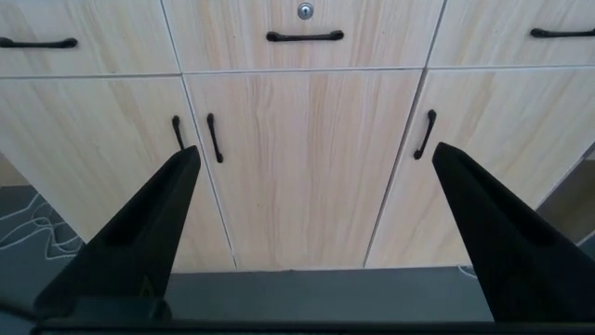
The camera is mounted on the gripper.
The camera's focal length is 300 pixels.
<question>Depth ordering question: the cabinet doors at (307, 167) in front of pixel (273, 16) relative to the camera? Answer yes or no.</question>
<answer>no</answer>
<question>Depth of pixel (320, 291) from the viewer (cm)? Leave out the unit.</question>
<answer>106.7</answer>
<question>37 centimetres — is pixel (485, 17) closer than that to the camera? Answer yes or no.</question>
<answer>no</answer>
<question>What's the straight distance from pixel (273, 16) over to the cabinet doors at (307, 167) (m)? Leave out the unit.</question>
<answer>0.339</answer>
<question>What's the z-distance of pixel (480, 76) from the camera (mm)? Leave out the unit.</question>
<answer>558</answer>
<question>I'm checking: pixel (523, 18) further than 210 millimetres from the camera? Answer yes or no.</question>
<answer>yes</answer>
